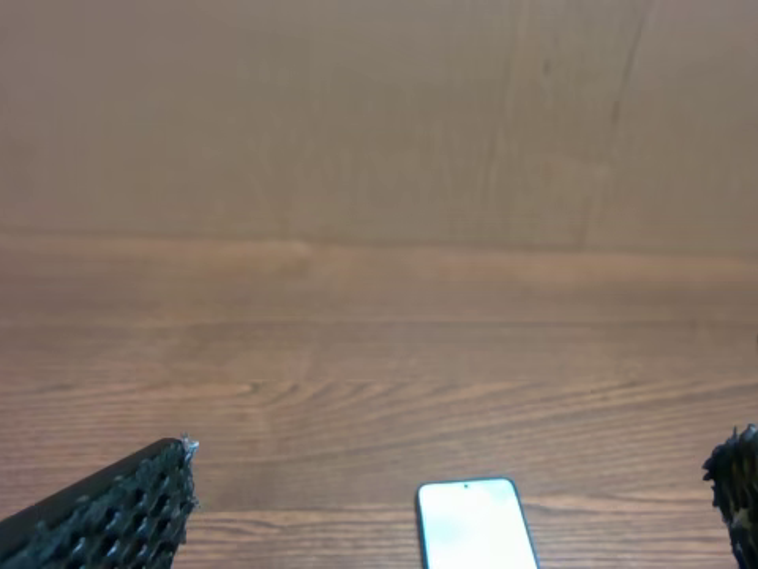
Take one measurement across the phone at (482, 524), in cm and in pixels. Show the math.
True span ≈ 7.5 cm
Edge pixels: (420, 529), (524, 522)
Span in pixels = √((524 - 420)² + (529 - 522)²) = 104 px
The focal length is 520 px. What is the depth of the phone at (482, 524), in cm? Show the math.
Depth = focal length · true span / span in pixels = 520 · 7.5 / 104 = 37.5 cm
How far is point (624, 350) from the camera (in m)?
0.542
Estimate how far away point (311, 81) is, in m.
0.560
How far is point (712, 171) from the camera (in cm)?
67.8
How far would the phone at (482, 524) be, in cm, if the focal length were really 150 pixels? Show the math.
Depth = focal length · true span / span in pixels = 150 · 7.5 / 104 = 10.8 cm
